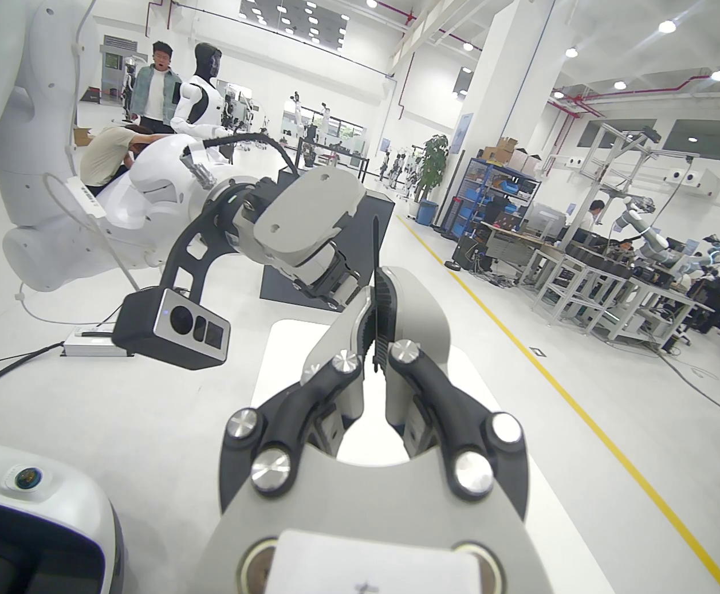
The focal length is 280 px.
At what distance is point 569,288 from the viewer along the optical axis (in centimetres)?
297.8

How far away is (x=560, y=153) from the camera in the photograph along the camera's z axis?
522.6 centimetres

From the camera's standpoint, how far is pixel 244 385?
1.337 meters

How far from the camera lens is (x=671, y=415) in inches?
79.52

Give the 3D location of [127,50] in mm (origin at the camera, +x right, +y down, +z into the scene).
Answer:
(-4209, -4415, 4308)

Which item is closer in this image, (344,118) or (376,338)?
(376,338)

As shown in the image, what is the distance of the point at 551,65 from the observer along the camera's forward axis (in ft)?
11.371

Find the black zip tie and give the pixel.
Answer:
(374, 239)

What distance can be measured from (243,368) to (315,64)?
6.763 meters

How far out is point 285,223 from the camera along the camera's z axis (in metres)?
0.175

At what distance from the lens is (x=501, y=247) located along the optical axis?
3.915 m

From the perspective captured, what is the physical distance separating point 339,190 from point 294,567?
0.173 metres

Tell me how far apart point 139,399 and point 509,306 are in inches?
136.99

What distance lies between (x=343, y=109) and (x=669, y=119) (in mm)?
6030

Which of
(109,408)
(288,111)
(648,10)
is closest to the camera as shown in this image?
(109,408)

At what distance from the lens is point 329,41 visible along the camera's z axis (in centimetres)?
536.8

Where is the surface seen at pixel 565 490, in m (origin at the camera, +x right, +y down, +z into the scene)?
(1.027, 0.966, 1.298)

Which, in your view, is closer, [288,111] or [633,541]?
[633,541]
